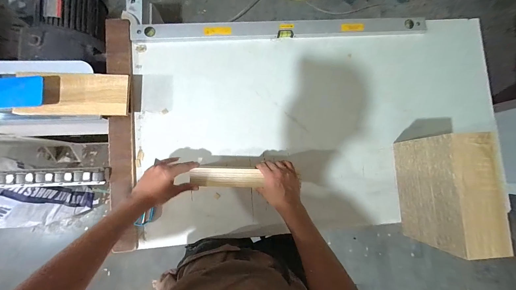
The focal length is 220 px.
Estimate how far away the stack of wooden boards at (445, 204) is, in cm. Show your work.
Edge pixels: (465, 132), (466, 259)
Real size: about 35.0 cm
Size in the image = sqrt((466 - 465)^2 + (259 - 132)^2) = 127 px
Distance from the camera = focal length * real size / size in the image = 220 * 35.0 / 127 = 60.6 cm
